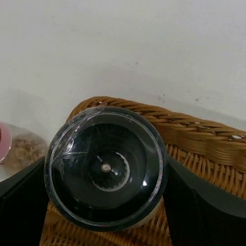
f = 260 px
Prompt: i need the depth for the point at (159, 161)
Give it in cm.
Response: 12.7 centimeters, roughly.

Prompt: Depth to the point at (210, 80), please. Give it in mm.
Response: 321 millimeters, roughly.

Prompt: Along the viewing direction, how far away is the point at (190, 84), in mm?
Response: Around 323 millimeters.

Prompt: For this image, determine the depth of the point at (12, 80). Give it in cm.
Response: Close to 37.0 centimeters.

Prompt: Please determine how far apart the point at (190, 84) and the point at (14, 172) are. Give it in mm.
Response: Around 232 millimeters, point to point.

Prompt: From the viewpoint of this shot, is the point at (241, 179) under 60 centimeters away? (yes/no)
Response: Yes

